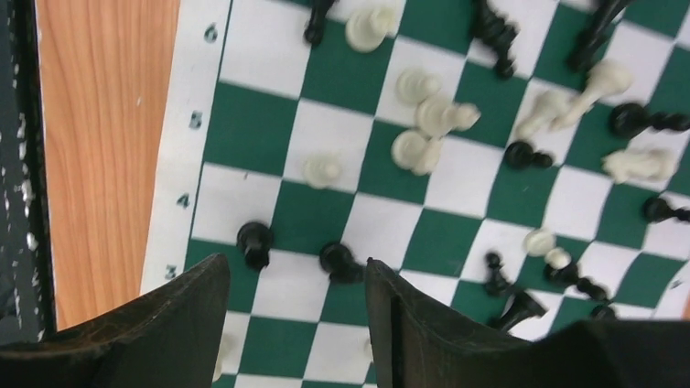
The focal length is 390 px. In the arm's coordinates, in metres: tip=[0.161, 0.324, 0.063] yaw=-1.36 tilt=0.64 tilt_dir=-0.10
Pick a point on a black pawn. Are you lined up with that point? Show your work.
Black pawn: at (253, 235)
Spot straight below the gripper: (279, 229)
Offset right in the picture ≈ -0.013 m
Offset up in the picture ≈ -0.001 m
Picture right, in the arm's axes = (cos(yaw), sin(yaw)) = (cos(-1.36), sin(-1.36)) = (0.209, -0.978)
Picture up, in the arm's axes = (-sin(yaw), cos(yaw)) = (0.978, 0.209)
Move = offset right · picture right + offset up · picture up = -0.013 · (0.209, -0.978) + (-0.001) · (0.978, 0.209) = (-0.004, 0.013) m
Goal = tip + move = (0.161, 0.324) + (-0.004, 0.013) = (0.157, 0.337) m
Distance to move = √((-0.004)² + 0.013²) = 0.014 m
Lined up (within 0.02 m)? 0.014 < 0.02, so yes
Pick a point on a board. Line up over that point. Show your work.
Board: at (275, 101)
Spot straight below the gripper: (279, 229)
Offset right in the picture ≈ 0.001 m
Offset up in the picture ≈ 0.060 m
Picture right, in the arm's axes = (cos(yaw), sin(yaw)) = (cos(-1.36), sin(-1.36)) = (0.209, -0.978)
Picture up, in the arm's axes = (-sin(yaw), cos(yaw)) = (0.978, 0.209)
Move = offset right · picture right + offset up · picture up = 0.001 · (0.209, -0.978) + 0.060 · (0.978, 0.209) = (0.059, 0.012) m
Goal = tip + move = (0.161, 0.324) + (0.059, 0.012) = (0.220, 0.336) m
Distance to move = √(0.059² + 0.012²) = 0.060 m
Lined up to begin with (within 0.02 m)? 0.060 ≥ 0.02, so no
